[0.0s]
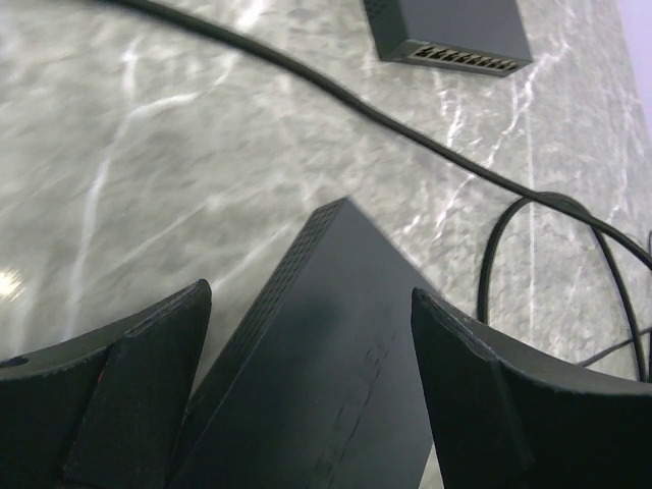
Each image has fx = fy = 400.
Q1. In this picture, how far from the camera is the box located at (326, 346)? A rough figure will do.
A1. Approximately 154 millimetres

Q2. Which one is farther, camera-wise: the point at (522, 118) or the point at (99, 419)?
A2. The point at (522, 118)

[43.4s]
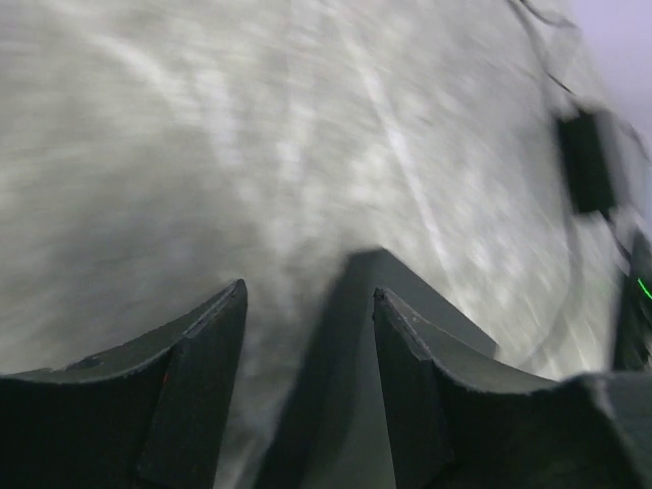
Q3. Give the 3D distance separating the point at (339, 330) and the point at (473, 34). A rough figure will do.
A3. Approximately 266 millimetres

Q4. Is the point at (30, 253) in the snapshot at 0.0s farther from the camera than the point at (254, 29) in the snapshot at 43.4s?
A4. No

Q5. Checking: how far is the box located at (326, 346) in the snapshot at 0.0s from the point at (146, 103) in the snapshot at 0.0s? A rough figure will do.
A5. Approximately 118 millimetres

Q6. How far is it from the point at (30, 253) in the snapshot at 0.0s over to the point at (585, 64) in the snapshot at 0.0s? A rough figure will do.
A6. Approximately 573 millimetres

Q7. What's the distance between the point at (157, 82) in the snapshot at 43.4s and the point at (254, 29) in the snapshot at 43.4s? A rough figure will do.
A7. Approximately 58 millimetres

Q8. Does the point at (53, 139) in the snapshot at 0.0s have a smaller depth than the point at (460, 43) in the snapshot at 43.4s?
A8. Yes

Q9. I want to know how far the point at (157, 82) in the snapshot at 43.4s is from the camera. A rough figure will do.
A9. Approximately 148 millimetres

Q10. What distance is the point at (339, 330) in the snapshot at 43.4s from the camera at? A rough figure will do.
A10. Approximately 182 millimetres

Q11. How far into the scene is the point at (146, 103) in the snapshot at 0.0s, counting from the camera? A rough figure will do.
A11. Approximately 154 millimetres

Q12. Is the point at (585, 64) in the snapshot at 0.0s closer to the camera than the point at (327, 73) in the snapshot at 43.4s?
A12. No

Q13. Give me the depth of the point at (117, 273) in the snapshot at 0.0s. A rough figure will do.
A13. Approximately 138 millimetres

